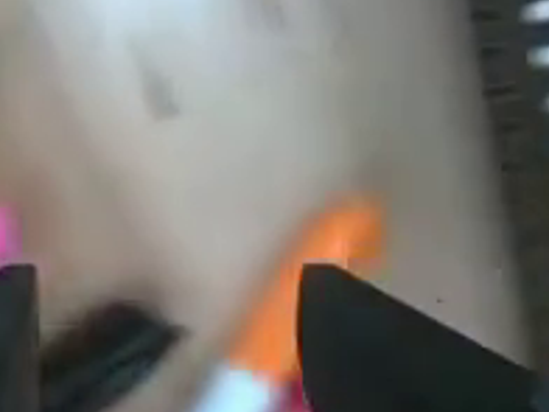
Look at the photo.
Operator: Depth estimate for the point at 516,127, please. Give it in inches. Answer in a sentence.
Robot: It's roughly 7 inches from the lens.
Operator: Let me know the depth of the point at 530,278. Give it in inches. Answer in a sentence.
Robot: I'd estimate 7 inches.
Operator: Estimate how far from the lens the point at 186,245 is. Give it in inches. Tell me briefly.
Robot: 7 inches or so.
